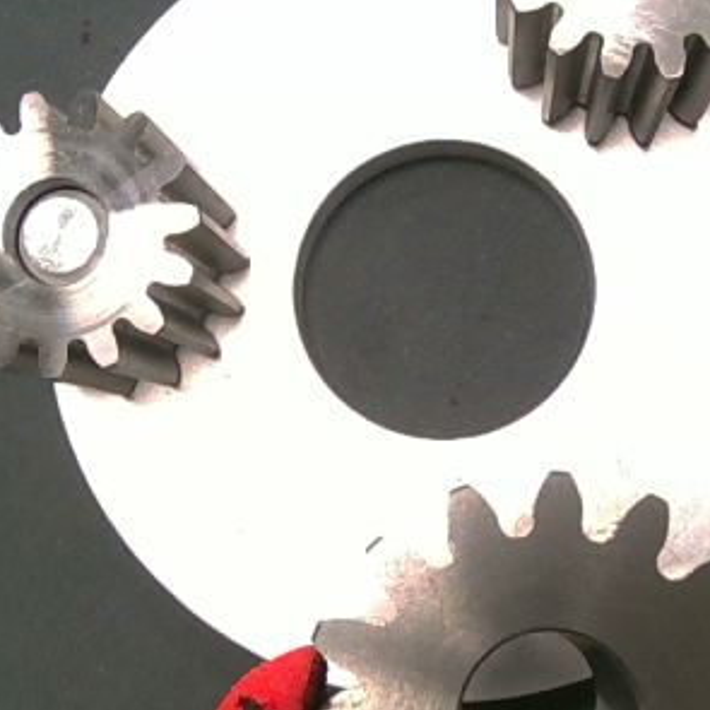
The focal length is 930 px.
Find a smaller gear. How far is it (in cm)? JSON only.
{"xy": [92, 253], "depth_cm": 13.5}
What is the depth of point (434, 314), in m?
0.164
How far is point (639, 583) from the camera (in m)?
0.078
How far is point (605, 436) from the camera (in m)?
0.156
